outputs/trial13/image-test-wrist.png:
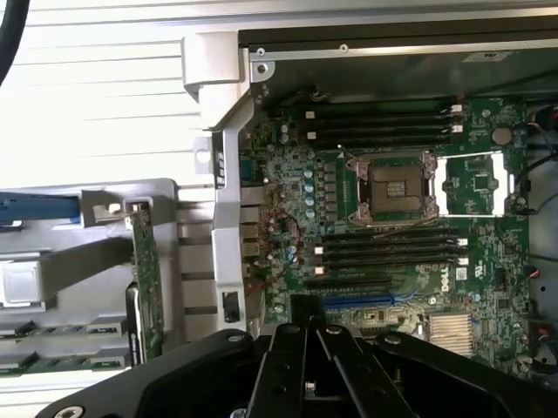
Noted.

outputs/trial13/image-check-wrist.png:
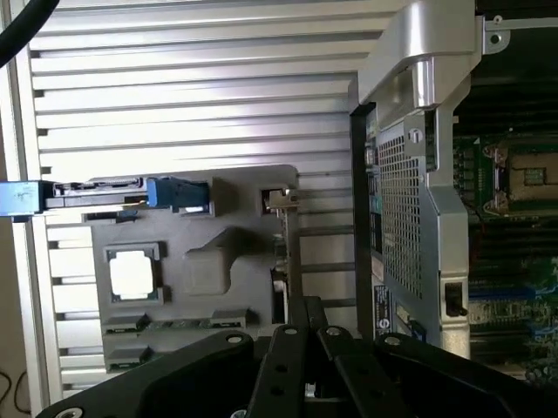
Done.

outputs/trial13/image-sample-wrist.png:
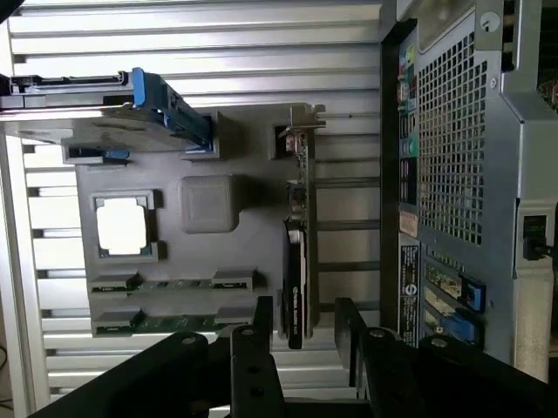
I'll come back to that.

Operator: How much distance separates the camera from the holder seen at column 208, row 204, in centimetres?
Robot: 17.1
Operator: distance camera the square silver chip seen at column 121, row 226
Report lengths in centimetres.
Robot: 29.9
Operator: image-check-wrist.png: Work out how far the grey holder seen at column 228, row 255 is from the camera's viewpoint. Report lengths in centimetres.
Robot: 24.5
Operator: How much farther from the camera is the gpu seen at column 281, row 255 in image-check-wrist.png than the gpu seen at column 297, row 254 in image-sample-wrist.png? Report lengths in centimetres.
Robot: 5.1
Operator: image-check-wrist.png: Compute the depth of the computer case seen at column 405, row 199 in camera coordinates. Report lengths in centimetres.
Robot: 24.3
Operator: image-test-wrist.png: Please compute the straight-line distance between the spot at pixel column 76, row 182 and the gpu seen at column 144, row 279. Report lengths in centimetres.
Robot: 15.5
